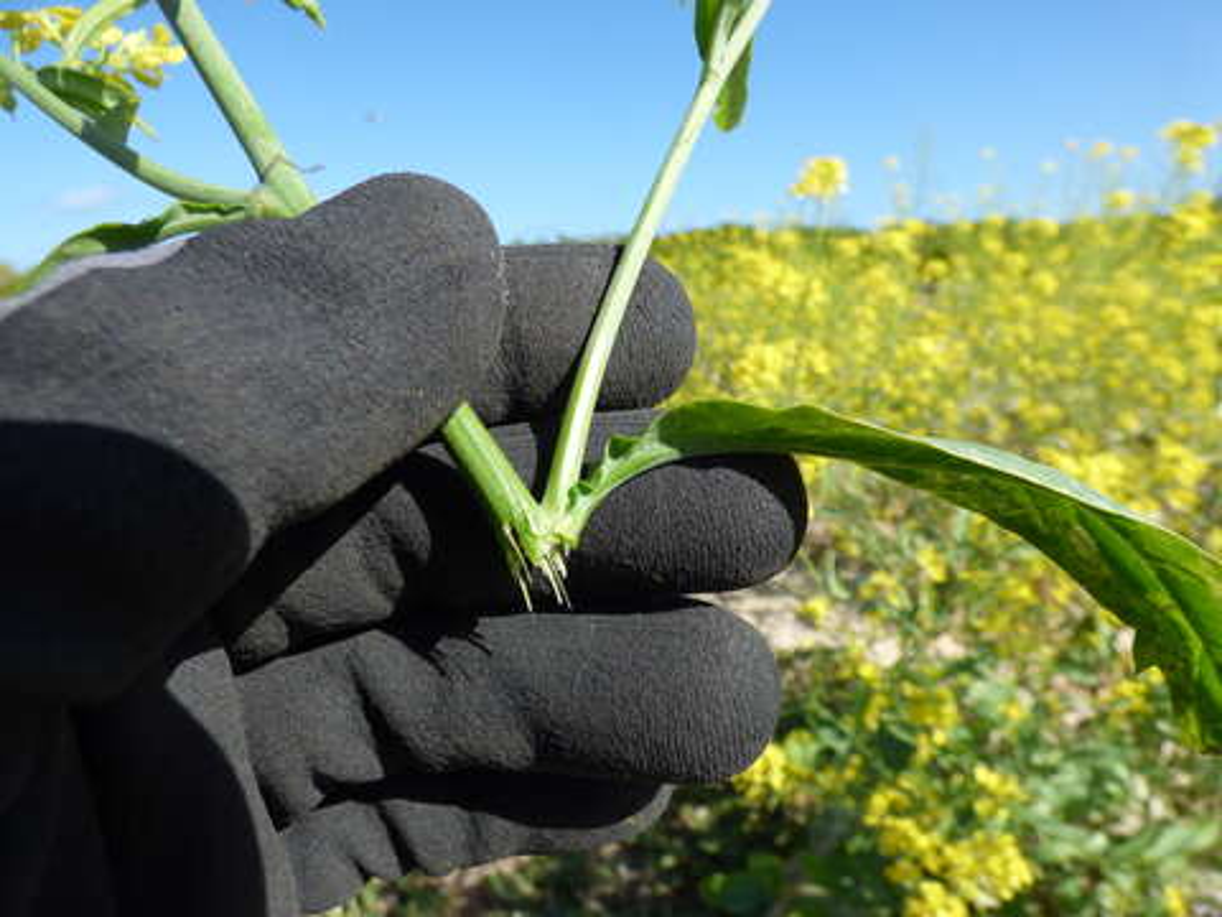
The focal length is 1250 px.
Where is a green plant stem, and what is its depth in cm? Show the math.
Location: (507, 505)
Edge pixels: (454, 411), (563, 602)
Size in pixels = √((563 − 454)² + (602 − 411)²) = 220 px
Actual size ≈ 2.7 cm
Distance from the camera = focal length × actual size ÷ size in pixels = 1250 × 2.7 ÷ 220 = 15.3 cm
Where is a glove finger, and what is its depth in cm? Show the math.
Location: (467, 556)
Edge pixels: (227, 597), (803, 500)
Size in pixels = √((803 − 227)² + (597 − 500)²) = 584 px
Actual size ≈ 8.3 cm
Distance from the camera = focal length × actual size ÷ size in pixels = 1250 × 8.3 ÷ 584 = 17.8 cm
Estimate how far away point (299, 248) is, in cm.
14.5
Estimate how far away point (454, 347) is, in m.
0.155
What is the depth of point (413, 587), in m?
0.184
